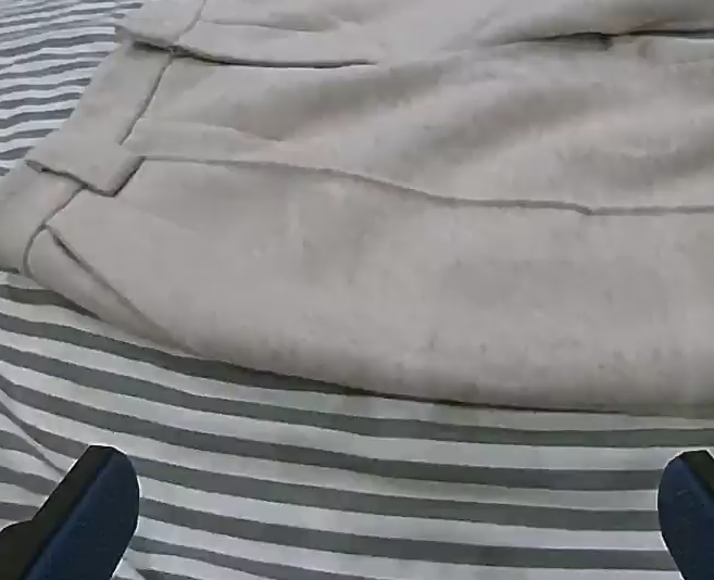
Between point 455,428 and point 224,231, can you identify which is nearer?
point 455,428

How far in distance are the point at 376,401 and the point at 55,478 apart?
141 millimetres

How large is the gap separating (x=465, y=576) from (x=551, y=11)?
11.73 inches

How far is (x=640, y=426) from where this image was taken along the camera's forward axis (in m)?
0.230

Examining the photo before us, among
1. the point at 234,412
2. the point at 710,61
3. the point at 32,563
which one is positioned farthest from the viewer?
the point at 710,61

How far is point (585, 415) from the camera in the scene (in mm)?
237

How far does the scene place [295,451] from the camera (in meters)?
0.250

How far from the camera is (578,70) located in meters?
0.329

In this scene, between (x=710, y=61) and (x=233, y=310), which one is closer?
(x=233, y=310)

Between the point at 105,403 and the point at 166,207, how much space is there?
0.097 meters

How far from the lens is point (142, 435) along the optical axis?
0.265 meters

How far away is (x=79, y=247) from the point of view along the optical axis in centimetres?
28.8

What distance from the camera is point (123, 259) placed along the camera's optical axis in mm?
285

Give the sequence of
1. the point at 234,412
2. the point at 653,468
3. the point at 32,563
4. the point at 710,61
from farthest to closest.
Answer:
the point at 710,61, the point at 234,412, the point at 653,468, the point at 32,563

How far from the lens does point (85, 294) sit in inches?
11.10

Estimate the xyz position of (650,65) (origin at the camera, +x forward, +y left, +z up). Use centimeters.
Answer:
(32.6, -16.0, 12.2)

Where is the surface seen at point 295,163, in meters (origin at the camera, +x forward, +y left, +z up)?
(0.318, 0.030, 0.061)

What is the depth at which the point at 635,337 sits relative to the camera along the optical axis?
0.786 feet

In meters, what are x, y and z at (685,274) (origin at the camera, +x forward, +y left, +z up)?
(0.252, -0.135, 0.005)

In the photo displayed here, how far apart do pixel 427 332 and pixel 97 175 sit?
186 millimetres

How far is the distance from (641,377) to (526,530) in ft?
0.232

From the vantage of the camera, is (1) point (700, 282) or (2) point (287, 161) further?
(2) point (287, 161)

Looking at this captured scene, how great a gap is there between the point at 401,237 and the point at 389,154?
5.2 cm
